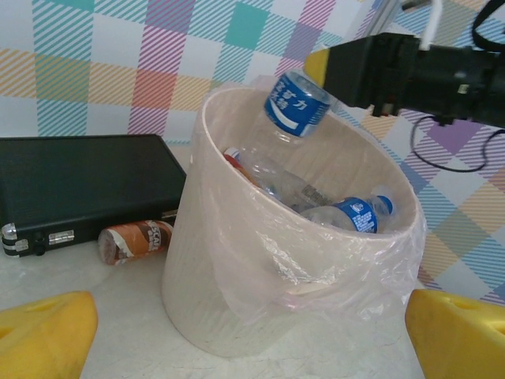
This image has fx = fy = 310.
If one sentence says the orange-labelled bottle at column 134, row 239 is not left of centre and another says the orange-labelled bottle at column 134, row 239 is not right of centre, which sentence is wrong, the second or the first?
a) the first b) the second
a)
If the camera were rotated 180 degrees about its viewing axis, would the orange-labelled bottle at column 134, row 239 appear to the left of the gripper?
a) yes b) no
b)
